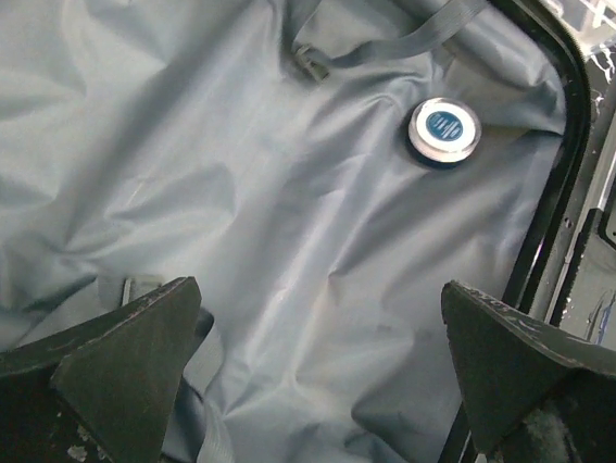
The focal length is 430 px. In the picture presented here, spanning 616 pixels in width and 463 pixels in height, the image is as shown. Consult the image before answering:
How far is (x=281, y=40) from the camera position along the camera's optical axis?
0.357 m

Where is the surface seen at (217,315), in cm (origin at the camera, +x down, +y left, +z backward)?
(6.2, 6.6, -31.5)

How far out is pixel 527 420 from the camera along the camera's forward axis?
8.5 cm

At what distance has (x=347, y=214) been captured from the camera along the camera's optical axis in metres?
0.360

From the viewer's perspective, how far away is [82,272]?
0.283 meters

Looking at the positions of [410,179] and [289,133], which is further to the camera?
[410,179]

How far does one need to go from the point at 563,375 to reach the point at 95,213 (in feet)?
0.974

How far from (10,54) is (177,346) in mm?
264

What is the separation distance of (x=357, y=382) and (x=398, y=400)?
0.036 metres

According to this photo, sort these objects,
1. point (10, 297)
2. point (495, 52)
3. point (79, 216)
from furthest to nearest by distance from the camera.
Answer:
1. point (495, 52)
2. point (79, 216)
3. point (10, 297)

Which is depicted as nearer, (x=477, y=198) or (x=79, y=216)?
(x=79, y=216)

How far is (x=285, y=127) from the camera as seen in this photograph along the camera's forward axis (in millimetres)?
359

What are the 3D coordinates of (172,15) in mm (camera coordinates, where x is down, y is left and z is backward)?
(-175, 110, -346)

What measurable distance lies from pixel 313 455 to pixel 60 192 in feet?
0.835

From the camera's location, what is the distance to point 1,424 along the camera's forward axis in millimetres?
62

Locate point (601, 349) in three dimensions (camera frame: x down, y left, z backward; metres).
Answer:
(0.024, -0.060, -0.084)

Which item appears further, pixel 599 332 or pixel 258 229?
pixel 599 332

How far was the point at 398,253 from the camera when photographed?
36.5 centimetres

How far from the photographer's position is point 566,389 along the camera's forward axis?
0.071 m

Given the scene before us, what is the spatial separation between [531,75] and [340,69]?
164 mm

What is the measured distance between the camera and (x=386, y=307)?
354 mm

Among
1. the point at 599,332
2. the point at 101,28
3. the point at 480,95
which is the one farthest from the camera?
the point at 599,332

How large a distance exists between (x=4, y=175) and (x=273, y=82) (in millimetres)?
207
